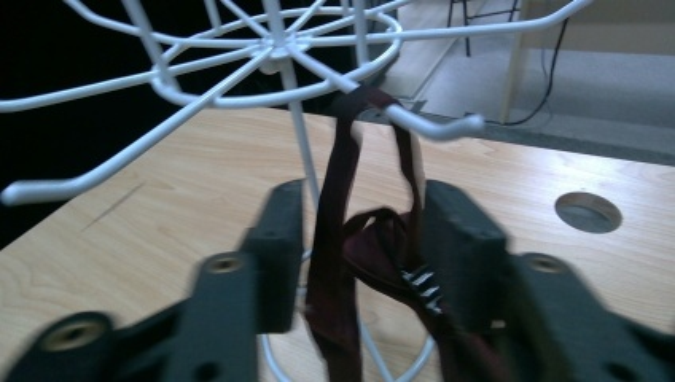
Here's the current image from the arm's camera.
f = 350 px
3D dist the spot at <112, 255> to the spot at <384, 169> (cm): 30
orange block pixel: Orange block not visible.
